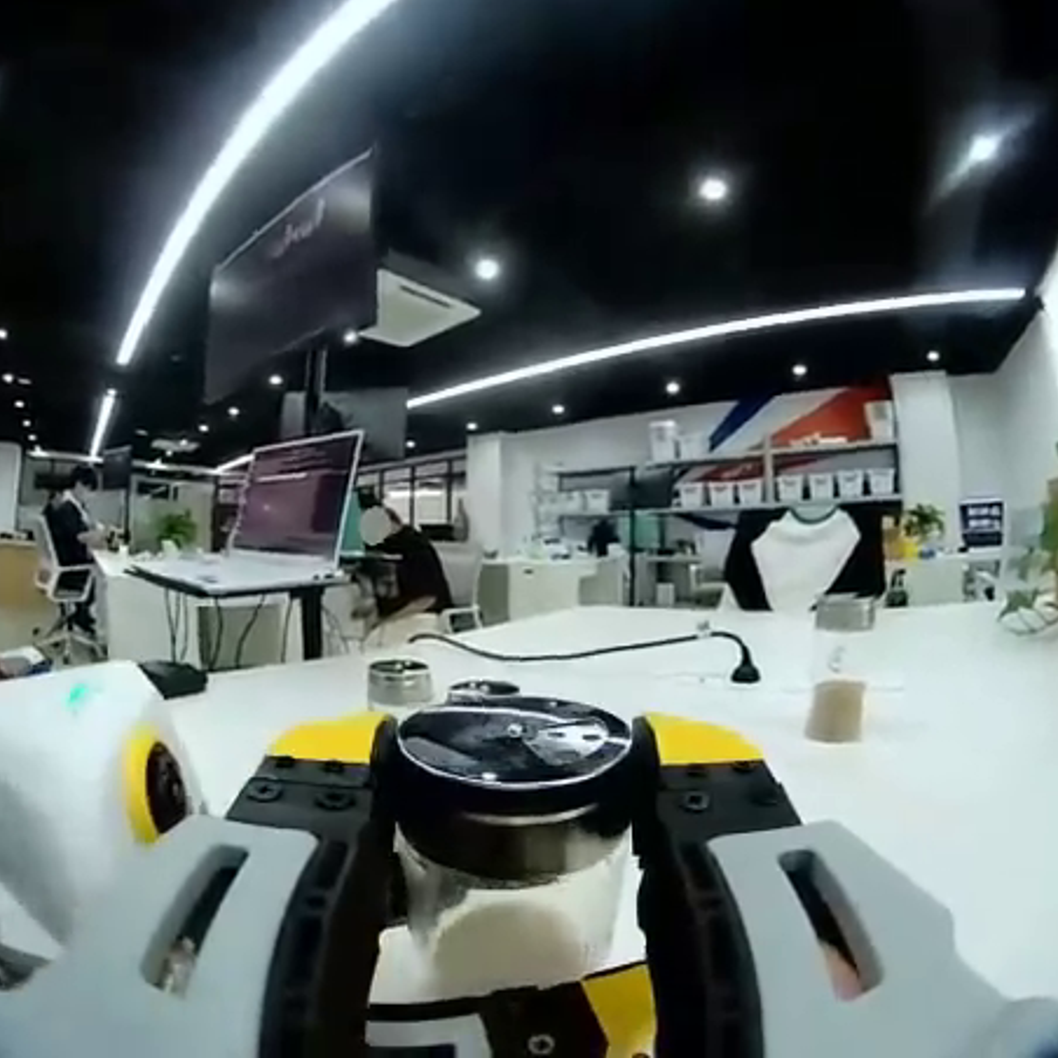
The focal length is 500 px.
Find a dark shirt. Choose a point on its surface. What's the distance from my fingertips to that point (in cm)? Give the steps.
Where the fingertips would meet: at (555, 698), depth ≈ 12.8 cm
Dark shirt: at (417, 576), depth ≈ 238.0 cm
Forward = object depth − fingertip depth = 238.0 − 12.8 = 225.2 cm
Right of the fingertips ≈ -48.8 cm
Down from the fingertips ≈ 34.0 cm
Distance = √(forward² + right² + down²) = √(225.2² + (-48.8)² + 34.0²) = 232.9 cm
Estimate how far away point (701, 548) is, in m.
4.866
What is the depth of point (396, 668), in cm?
33.2
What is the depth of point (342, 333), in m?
0.744
